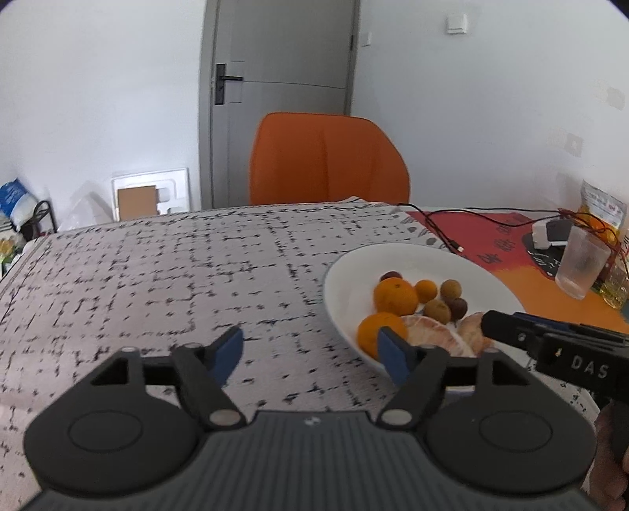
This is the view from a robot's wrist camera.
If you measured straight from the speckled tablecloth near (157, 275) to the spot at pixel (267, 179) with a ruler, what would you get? ~41.4 cm
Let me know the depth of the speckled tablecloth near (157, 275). ~29.3 cm
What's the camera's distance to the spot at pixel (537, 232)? ~46.6 cm
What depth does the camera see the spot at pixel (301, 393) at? ~19.6 cm
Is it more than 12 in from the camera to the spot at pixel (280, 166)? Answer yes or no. Yes
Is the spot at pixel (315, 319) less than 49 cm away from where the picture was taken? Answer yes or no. Yes
